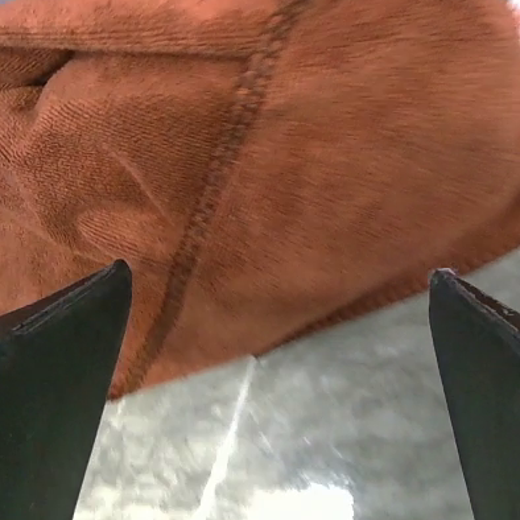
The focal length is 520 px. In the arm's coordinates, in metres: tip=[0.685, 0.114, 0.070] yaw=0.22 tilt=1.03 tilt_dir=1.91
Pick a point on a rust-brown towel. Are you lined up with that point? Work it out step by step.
Rust-brown towel: pixel (275, 136)
Spot straight below the gripper: (278, 279)
Error right in the image ≈ 0.005 m
Error up in the image ≈ 0.034 m
Image right, in the arm's axes = (cos(yaw), sin(yaw)) = (cos(0.22), sin(0.22)) = (0.976, 0.218)
Image up, in the arm's axes = (-sin(yaw), cos(yaw)) = (-0.218, 0.976)
Move = error right × image right + error up × image up = 0.005 × (0.976, 0.218) + 0.034 × (-0.218, 0.976) = (-0.003, 0.034) m
Goal = tip + move = (0.685, 0.114) + (-0.003, 0.034) = (0.682, 0.148) m
Distance to move = √((-0.003)² + 0.034²) = 0.034 m
Lined up (within 0.02 m)? 0.034 ≥ 0.02, so no
